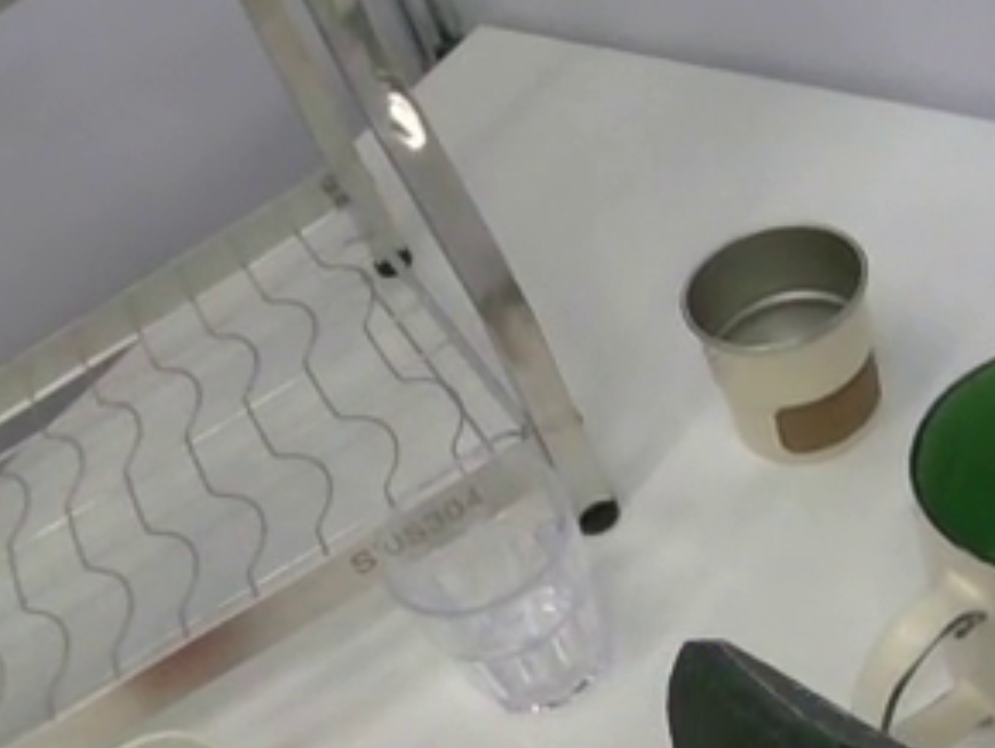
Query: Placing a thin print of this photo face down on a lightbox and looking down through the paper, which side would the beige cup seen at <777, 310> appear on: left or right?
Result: Left.
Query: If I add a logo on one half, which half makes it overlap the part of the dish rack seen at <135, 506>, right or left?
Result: Left.
